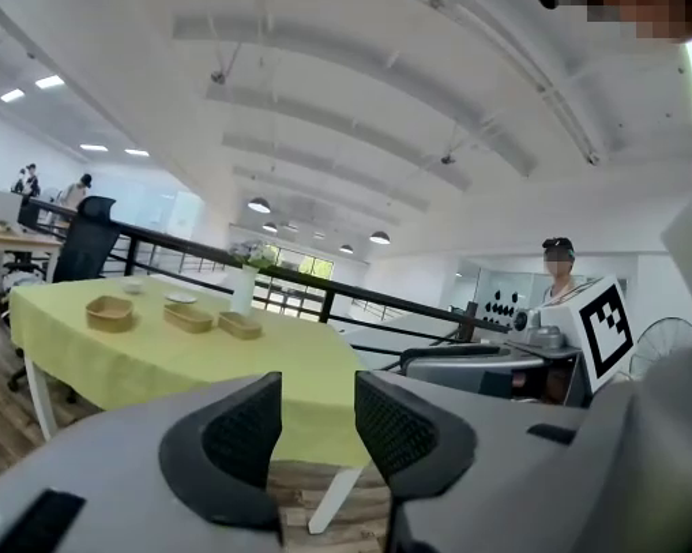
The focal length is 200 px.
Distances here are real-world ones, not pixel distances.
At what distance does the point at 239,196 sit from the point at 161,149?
2942 millimetres

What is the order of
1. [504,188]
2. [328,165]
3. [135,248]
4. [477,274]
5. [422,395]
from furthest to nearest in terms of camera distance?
[477,274], [328,165], [504,188], [135,248], [422,395]

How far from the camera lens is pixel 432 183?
4078mm

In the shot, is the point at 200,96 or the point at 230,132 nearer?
the point at 200,96

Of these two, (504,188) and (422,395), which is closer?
(422,395)

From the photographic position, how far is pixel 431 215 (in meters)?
5.150

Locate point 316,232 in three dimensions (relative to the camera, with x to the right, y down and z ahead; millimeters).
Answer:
(-870, -1340, 6035)

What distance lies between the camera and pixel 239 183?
15.446 ft

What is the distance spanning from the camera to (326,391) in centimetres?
48.5

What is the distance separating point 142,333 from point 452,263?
5.313m

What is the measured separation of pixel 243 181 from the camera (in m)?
4.694

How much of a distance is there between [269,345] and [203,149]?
4.653 m

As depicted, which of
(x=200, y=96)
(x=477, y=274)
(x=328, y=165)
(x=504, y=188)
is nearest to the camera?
(x=200, y=96)

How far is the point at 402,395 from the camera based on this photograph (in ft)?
0.257

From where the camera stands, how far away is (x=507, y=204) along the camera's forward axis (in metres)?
3.439

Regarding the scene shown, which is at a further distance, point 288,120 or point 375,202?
point 375,202

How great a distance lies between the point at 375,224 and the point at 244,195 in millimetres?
3851

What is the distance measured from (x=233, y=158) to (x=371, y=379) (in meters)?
5.733

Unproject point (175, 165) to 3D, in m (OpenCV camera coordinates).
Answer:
(-2.999, -2.005, 2.636)

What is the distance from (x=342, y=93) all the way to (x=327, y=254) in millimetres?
4443

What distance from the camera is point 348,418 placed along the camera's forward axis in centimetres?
44.9

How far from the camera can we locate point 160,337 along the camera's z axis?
1.349ft

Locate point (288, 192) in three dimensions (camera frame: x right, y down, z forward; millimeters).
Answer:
(-1529, -2273, 5126)
